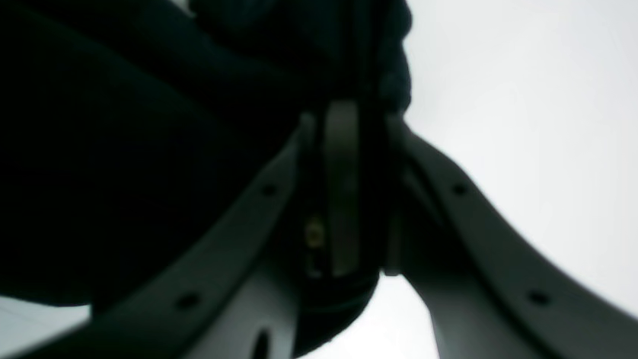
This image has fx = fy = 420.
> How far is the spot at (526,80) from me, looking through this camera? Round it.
33 centimeters.
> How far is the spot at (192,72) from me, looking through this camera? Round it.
20 centimeters.
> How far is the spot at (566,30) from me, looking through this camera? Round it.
34 centimeters.
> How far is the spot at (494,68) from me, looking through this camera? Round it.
32 centimeters.
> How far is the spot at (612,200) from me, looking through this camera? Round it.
34 centimeters.
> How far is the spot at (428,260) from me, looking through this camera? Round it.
9 centimeters.
